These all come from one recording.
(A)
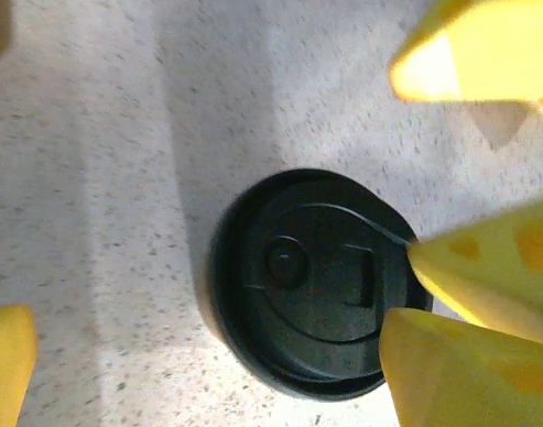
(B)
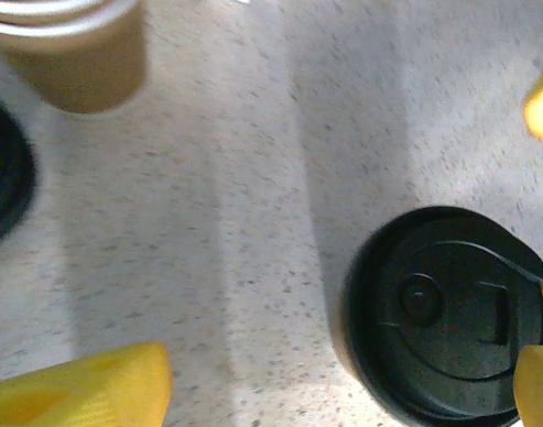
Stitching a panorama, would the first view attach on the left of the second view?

no

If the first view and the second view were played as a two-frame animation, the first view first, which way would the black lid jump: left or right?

right

